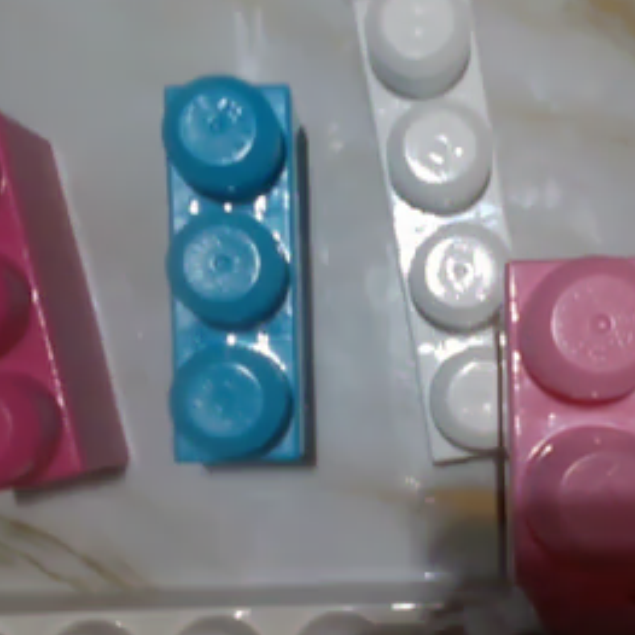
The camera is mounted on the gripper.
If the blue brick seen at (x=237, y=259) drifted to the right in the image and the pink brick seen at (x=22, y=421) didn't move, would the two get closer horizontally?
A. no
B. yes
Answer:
A
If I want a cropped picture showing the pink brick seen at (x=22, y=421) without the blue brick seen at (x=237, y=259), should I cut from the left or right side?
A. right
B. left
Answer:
A
